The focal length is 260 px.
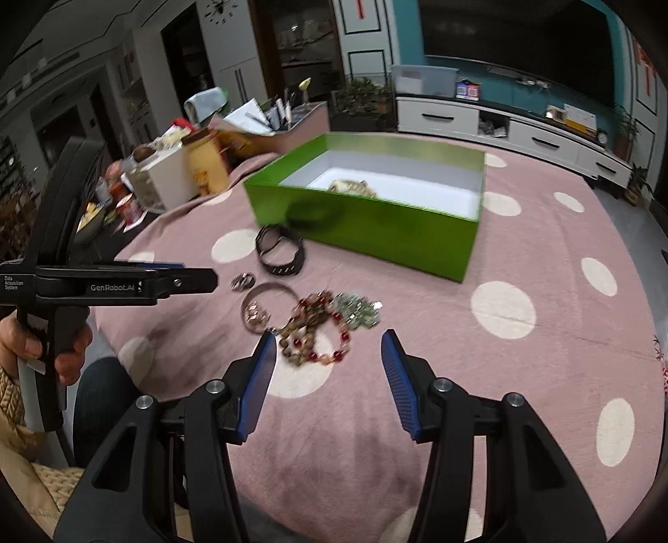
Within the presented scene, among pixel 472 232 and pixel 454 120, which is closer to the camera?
pixel 472 232

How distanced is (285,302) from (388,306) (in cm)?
9.9

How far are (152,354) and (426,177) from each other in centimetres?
45.0

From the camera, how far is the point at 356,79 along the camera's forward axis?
5.415 ft

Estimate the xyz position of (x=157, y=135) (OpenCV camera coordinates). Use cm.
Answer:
(-249.3, -196.5, 270.0)

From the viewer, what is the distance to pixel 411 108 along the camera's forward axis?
151.2 cm

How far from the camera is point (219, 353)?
0.215 m

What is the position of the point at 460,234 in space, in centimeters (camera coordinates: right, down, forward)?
(11.0, -3.1, 19.7)

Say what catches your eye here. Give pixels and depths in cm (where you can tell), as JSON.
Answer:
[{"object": "TV cabinet", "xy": [514, 130], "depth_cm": 123.3}, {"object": "bead bracelet", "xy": [317, 330]}]

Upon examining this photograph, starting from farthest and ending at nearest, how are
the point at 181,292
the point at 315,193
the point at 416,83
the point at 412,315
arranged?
the point at 416,83 > the point at 315,193 > the point at 412,315 > the point at 181,292

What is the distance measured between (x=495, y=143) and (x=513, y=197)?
158.5 centimetres

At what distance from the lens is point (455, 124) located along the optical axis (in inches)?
56.99

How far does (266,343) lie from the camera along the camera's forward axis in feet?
0.349

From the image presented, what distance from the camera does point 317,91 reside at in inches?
120.49

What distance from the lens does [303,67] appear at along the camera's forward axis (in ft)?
8.548

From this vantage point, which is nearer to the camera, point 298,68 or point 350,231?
point 350,231

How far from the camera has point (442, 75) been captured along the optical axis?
1.242m

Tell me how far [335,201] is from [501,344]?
0.204 meters
